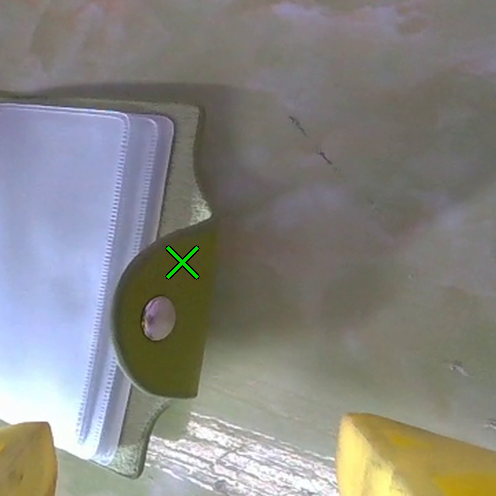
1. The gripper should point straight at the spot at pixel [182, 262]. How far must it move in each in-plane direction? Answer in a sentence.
I'd say 0.3 cm left and 1.2 cm up.
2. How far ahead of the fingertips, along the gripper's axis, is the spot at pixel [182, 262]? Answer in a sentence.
That'd be 4.5 cm.
